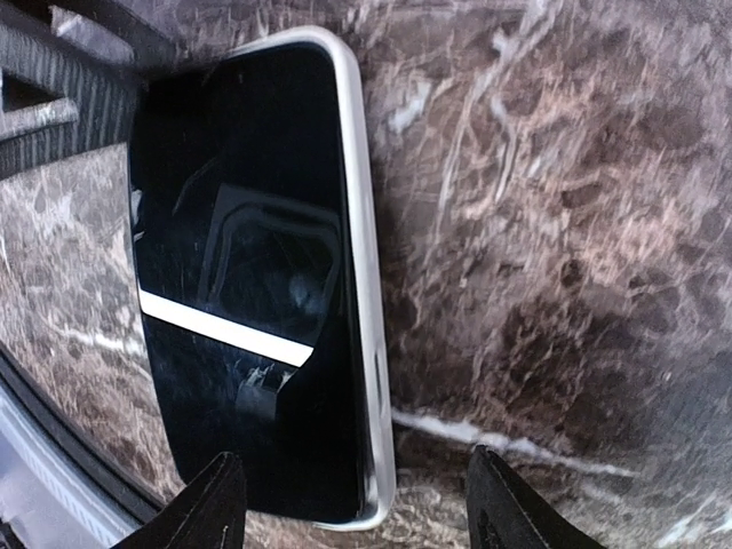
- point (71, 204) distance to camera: 154mm
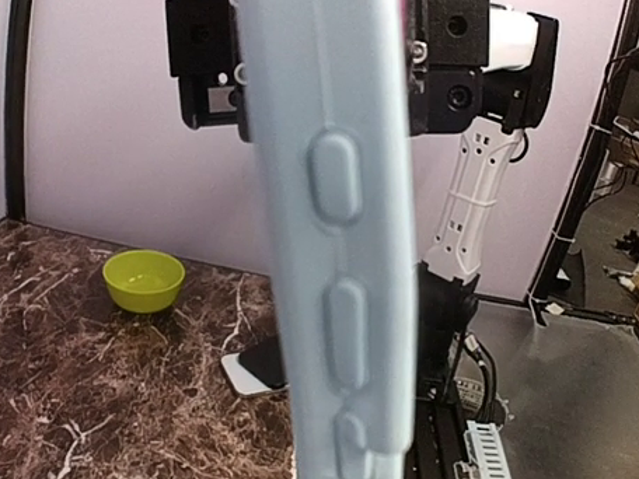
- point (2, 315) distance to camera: 536mm
